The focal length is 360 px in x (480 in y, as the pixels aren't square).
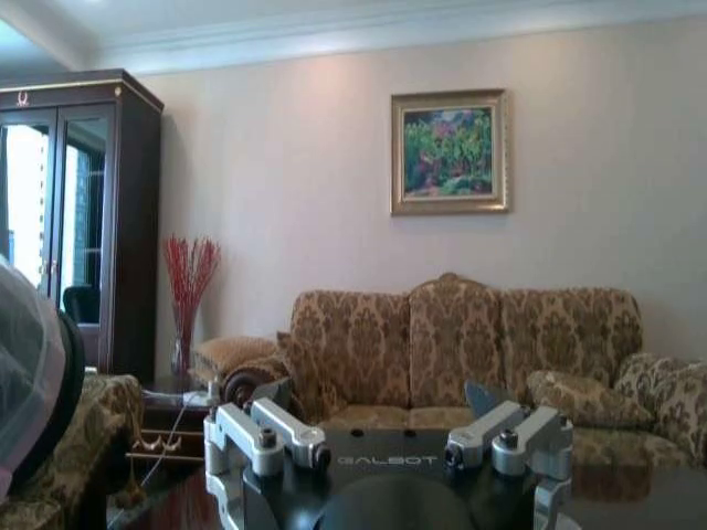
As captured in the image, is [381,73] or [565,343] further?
[381,73]

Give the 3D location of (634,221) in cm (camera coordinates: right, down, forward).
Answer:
(177.2, -23.1, 227.0)

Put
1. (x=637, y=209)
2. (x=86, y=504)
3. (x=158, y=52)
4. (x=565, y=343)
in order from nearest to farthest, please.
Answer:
1. (x=86, y=504)
2. (x=565, y=343)
3. (x=637, y=209)
4. (x=158, y=52)

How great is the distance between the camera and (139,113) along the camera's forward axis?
8.428ft

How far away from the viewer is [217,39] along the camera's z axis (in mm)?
2781

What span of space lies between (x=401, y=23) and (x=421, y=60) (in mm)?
253

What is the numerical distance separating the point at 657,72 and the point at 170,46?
3505 millimetres

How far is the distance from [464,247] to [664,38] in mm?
1642

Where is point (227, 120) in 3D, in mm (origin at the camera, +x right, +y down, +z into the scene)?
(-994, -857, 2752)

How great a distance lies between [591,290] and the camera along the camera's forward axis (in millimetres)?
2049

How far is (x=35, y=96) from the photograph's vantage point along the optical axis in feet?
8.122

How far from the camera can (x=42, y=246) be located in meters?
2.437

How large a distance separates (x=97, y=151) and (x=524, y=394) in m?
2.943

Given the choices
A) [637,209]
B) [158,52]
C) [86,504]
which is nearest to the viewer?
[86,504]

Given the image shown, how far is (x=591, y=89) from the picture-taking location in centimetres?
237.8

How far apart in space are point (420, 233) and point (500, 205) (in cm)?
54.8

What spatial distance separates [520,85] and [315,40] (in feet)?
4.895

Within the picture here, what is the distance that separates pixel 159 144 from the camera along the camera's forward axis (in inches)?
109.41

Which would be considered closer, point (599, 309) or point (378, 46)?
point (599, 309)

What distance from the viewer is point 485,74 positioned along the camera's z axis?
2.491 meters

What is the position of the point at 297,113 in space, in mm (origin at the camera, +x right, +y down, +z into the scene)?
(-437, -873, 2669)

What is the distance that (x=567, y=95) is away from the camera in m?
2.399
